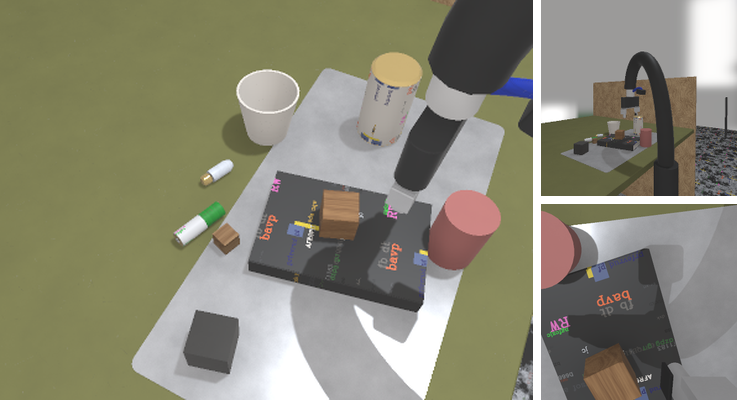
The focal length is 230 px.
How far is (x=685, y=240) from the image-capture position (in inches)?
10.70

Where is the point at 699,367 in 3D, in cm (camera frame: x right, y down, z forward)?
(7.4, 8.3, 31.4)

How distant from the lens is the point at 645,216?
0.845 feet

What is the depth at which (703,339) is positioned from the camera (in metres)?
0.305

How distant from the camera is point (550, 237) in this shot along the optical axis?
16.6 cm

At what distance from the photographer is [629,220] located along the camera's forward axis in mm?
255

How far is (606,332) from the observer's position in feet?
0.832

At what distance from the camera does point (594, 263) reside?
0.259 m

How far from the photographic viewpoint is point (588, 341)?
253 mm

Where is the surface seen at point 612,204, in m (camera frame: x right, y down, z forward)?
(-0.029, -0.108, 0.249)

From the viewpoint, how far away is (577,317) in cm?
24.4
